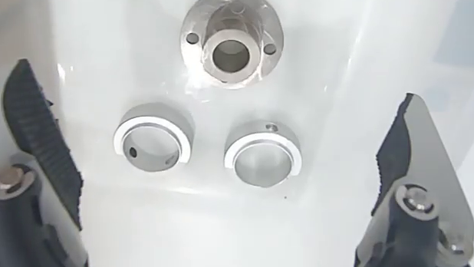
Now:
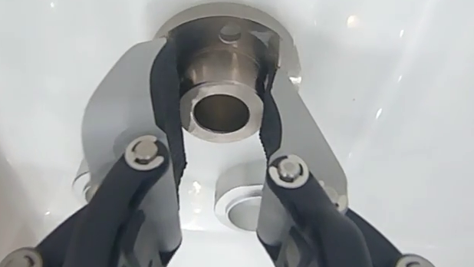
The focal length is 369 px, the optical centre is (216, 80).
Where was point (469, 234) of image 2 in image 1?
hidden
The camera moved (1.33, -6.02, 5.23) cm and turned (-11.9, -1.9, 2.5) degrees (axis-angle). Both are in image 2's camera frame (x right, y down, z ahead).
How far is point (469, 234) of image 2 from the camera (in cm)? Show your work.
Match in image 1: hidden, so can't triangulate
Depth by eye ~ 22.4 cm
